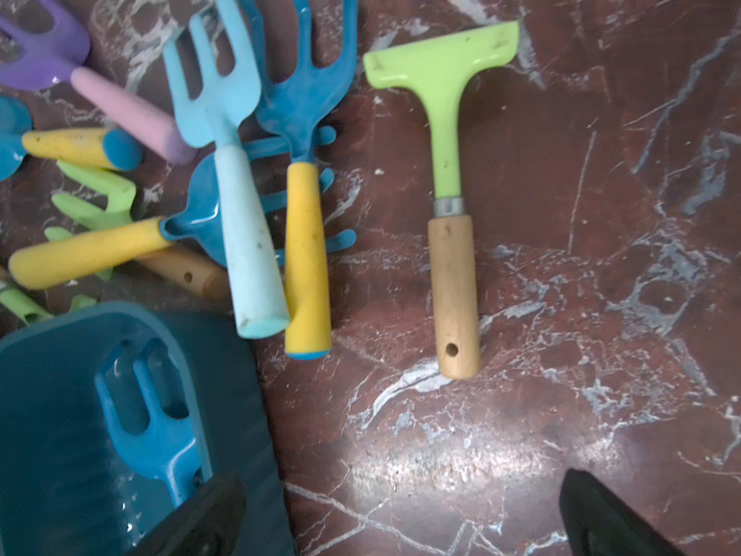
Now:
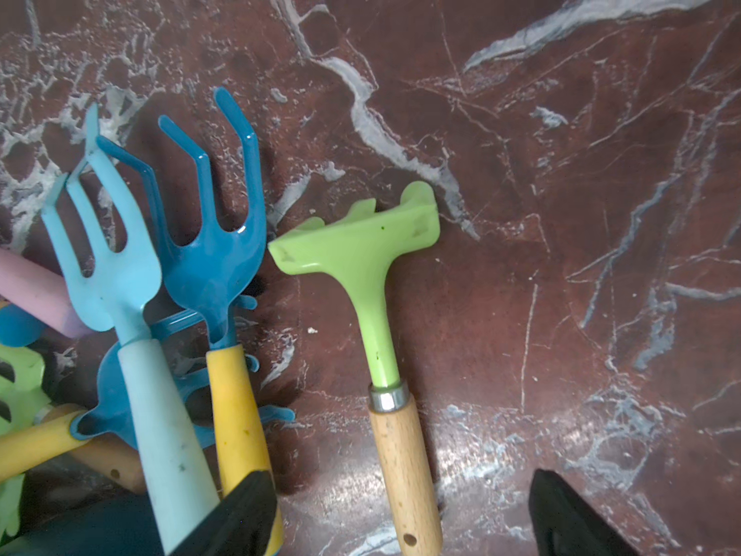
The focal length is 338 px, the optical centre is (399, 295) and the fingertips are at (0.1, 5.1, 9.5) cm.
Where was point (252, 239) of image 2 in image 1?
[341, 74]
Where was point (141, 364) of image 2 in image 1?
[233, 161]
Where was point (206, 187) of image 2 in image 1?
[305, 34]
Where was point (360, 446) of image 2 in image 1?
[409, 284]
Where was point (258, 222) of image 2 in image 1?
[350, 59]
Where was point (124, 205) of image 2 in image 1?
[236, 34]
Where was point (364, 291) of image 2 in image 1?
[442, 102]
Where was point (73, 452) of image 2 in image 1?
[156, 258]
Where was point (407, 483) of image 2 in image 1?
[457, 289]
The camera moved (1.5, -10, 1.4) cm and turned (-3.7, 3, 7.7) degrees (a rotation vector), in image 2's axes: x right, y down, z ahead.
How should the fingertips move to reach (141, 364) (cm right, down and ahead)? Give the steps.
Same point in image 1: (233, 161)
Lens distortion: small, but non-square pixels can throw off triangulation
Estimated depth ≈ 17.0 cm
Right of the camera ≈ -13.0 cm
Down from the camera ≈ 3.2 cm
From the fingertips = (right, down, depth) - fingertips = (-13.0, 3.2, 17.0) - (0.1, 5.1, 9.5) = (-13.1, -1.9, 7.5) cm
Between the fingers? no
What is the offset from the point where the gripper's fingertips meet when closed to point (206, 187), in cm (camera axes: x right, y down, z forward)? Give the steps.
Same point in image 1: (305, 34)
Lens distortion: small, but non-square pixels can throw off triangulation
Estimated depth ≈ 18.3 cm
Right of the camera ≈ -10.4 cm
Down from the camera ≈ -5.4 cm
From the fingertips = (right, down, depth) - fingertips = (-10.4, -5.4, 18.3) - (0.1, 5.1, 9.5) = (-10.5, -10.5, 8.8) cm
Between the fingers? no
